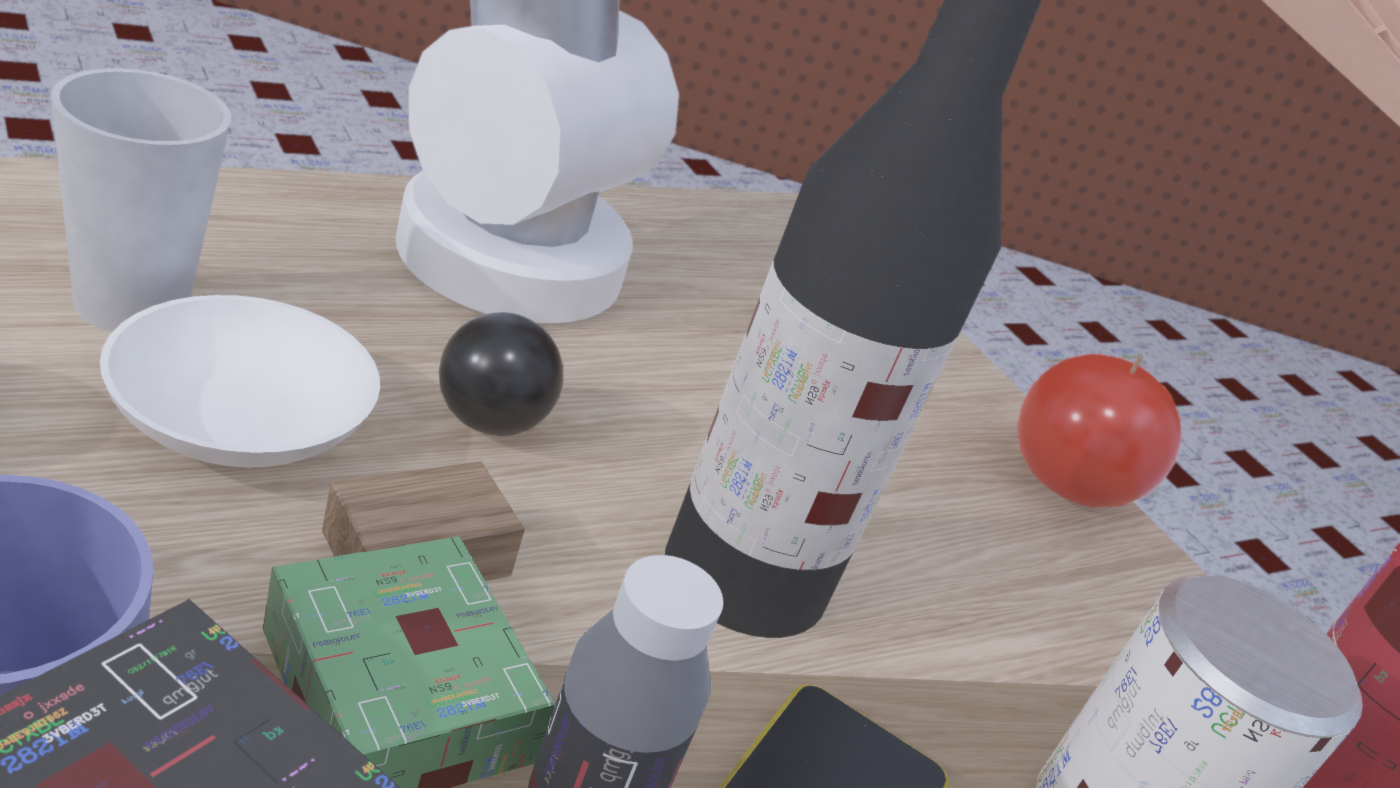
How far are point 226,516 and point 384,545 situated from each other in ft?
0.245

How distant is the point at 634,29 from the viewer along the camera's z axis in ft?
2.219

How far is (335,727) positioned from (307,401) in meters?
0.203

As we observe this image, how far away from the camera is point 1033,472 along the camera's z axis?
0.688 metres

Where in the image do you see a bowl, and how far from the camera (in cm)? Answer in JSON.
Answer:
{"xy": [239, 379], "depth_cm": 56.4}

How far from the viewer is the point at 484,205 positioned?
0.647 metres

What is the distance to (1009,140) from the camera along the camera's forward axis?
2.644 m

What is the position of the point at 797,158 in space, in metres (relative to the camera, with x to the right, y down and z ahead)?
(0.207, -0.499, 2.698)

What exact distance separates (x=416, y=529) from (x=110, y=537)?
0.129 m

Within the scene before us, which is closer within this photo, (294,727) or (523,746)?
(294,727)

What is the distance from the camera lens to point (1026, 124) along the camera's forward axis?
2.623 metres

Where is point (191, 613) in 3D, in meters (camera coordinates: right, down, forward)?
(-0.117, 0.050, 0.293)

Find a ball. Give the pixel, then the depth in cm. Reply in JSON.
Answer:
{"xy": [501, 374], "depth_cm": 55.5}

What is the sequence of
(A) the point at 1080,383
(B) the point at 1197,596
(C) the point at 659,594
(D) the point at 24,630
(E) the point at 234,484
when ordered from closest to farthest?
(C) the point at 659,594
(D) the point at 24,630
(B) the point at 1197,596
(E) the point at 234,484
(A) the point at 1080,383

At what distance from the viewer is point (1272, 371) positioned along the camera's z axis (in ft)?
8.722

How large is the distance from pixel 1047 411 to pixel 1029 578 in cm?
9.2

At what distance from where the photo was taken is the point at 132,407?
49.4 centimetres

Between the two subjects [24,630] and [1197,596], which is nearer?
[24,630]

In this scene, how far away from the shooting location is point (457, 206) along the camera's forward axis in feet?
2.156
